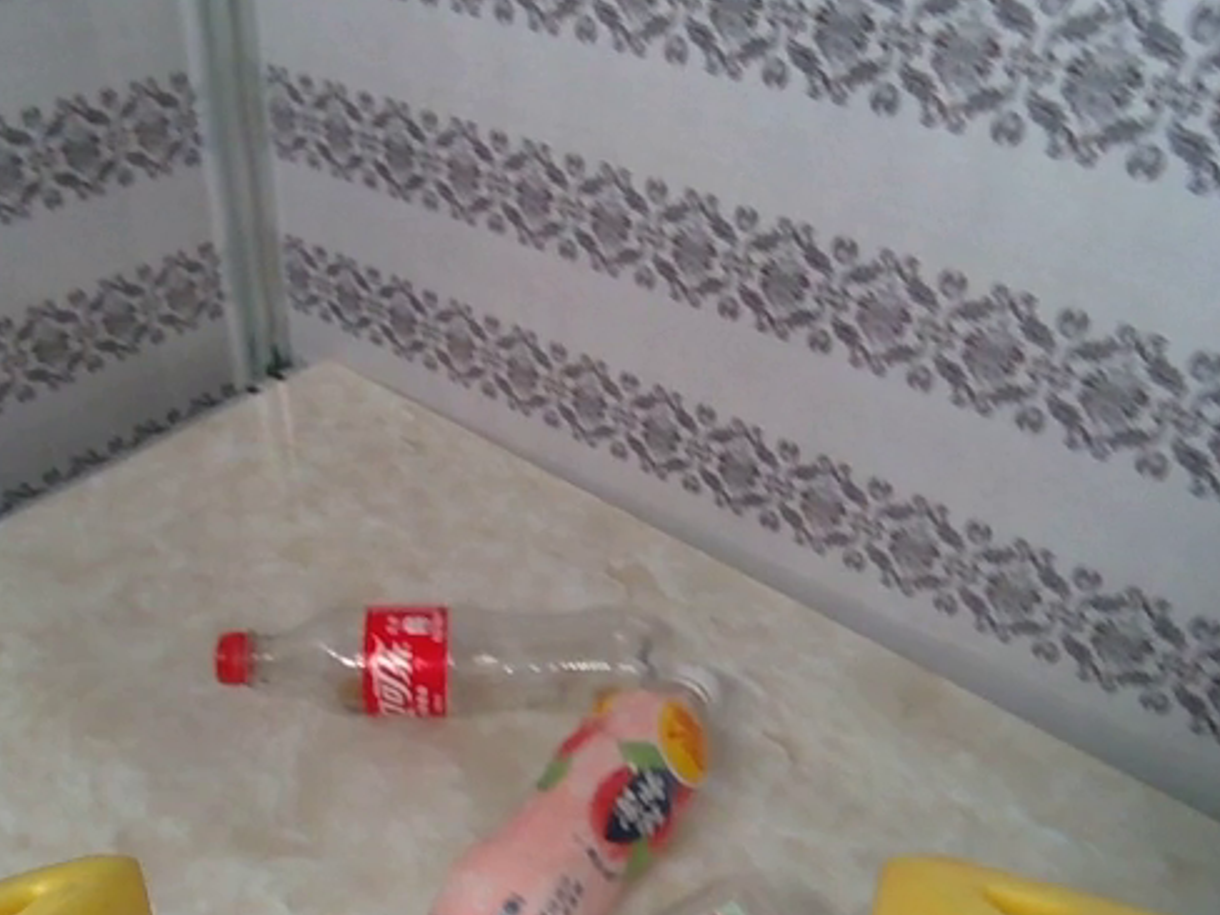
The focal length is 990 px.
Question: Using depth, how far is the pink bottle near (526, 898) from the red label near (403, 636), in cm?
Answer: 16.6cm

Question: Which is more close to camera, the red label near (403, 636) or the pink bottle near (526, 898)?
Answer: the pink bottle

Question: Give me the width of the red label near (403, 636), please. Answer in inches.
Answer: 1.8in

